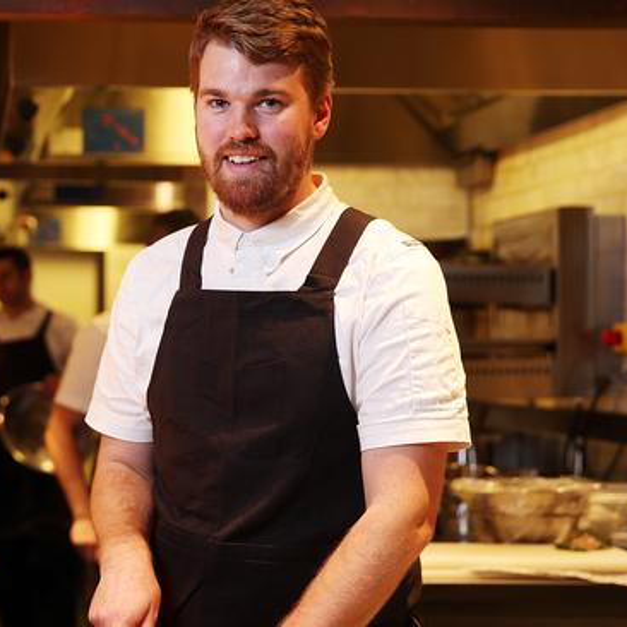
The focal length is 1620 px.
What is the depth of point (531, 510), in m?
3.902
